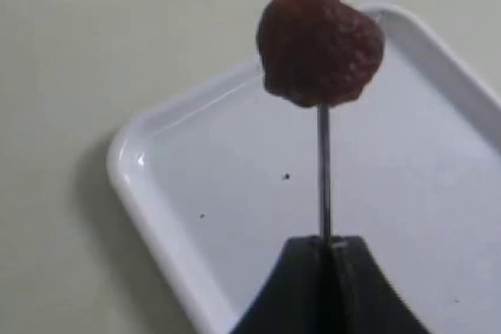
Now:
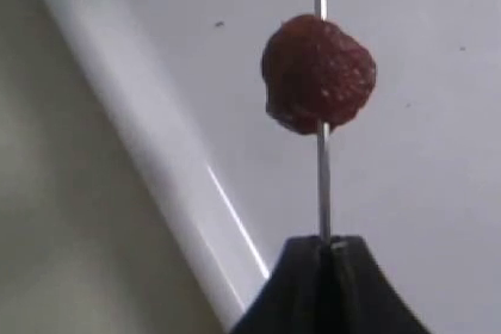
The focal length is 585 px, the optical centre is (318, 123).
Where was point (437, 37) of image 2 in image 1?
[437, 294]
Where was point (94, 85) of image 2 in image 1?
out of view
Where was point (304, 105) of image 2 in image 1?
moved
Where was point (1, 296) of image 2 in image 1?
out of view
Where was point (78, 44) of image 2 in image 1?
out of view
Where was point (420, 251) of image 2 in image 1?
out of view
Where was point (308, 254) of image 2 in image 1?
on the gripper
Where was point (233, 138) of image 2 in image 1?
out of view
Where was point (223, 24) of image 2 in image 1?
hidden
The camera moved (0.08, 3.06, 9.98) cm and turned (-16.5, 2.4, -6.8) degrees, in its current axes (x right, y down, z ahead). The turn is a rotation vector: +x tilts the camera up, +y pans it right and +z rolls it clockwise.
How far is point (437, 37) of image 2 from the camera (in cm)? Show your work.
Match in image 1: (437, 294)
Lens distortion: small
Corrected for the turn = (437, 294) rotated by (16.5, -2.4, 6.8) degrees = (397, 131)
Shift in y = 131 - 37 = 94 px
Pixels from centre = 131 - 123 = 8 px
Depth = (focal length * move down - pixels from centre * move ahead) / shift = (585 * 3.06 - 8 * 9.98) / 94 = (1790.1 - 79.84) / 94 = 1710.26 / 94 = 18.2 cm
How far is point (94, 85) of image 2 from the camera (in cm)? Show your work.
Match in image 1: out of view, so can't triangulate
Depth: about 16.1 cm
